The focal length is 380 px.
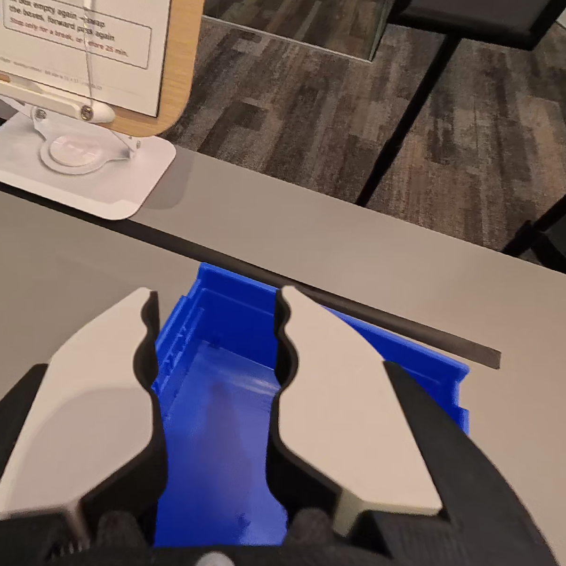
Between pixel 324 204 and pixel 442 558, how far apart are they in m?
0.494

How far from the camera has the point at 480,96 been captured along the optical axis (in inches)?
100.01

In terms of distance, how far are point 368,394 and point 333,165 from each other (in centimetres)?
183.4

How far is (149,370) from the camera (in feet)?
0.326

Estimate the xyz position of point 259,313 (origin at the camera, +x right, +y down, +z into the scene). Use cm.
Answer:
(-2.2, 2.7, 31.5)

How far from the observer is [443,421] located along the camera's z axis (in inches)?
3.24

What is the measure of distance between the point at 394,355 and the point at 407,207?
155.4 cm

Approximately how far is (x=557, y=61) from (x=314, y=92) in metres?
1.972

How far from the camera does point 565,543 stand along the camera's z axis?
1.125ft

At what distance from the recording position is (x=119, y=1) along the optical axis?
0.935 ft

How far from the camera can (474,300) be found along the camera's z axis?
1.606ft

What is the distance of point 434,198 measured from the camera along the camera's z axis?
1840mm

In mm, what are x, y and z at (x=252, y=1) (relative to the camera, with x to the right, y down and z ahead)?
(-246, -1932, 2788)

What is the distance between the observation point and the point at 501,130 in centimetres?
233.9

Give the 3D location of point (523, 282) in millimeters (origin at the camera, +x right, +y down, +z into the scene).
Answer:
(289, 3, 528)

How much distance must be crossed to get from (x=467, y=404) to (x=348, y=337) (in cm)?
35.1

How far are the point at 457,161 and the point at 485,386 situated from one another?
188.3 cm

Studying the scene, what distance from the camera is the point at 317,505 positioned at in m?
0.067
